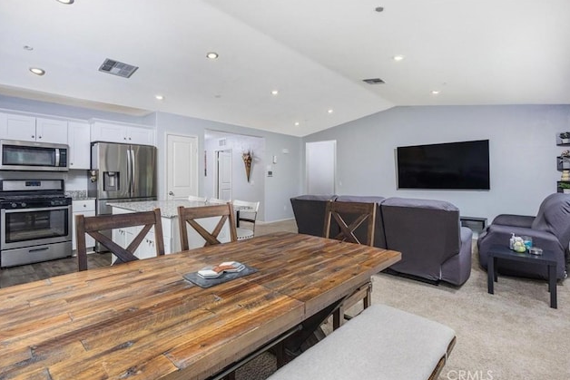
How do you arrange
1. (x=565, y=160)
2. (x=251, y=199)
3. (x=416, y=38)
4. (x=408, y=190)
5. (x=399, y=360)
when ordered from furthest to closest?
(x=251, y=199) → (x=408, y=190) → (x=565, y=160) → (x=416, y=38) → (x=399, y=360)

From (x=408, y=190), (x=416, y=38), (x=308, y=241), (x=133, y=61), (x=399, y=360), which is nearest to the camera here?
(x=399, y=360)

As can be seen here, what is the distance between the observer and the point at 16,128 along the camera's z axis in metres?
3.97

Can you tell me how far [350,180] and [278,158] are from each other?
204 centimetres

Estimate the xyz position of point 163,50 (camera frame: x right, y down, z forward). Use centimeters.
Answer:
(-144, -166, 336)

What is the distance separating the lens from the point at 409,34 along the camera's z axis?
2.82 meters

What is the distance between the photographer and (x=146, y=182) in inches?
199

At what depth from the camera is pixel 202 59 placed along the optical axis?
3649 millimetres

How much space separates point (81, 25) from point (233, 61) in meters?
1.65

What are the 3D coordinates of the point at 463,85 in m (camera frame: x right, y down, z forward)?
(2.64, -1.55, 4.20)

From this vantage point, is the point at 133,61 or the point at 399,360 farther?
the point at 133,61

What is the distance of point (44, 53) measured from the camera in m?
3.26

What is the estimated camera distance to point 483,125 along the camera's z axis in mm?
5451

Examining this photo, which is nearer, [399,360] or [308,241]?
[399,360]

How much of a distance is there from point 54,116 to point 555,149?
8.10 meters

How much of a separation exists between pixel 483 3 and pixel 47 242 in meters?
5.72

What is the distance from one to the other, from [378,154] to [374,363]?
6.30 metres

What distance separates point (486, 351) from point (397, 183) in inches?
196

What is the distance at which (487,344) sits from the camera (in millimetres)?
1995

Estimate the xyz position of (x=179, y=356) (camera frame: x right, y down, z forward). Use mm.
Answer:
(-268, 422, 714)

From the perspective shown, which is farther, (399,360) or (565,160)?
(565,160)

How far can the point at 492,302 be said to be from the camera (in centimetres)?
264

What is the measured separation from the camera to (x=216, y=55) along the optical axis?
3.58 metres
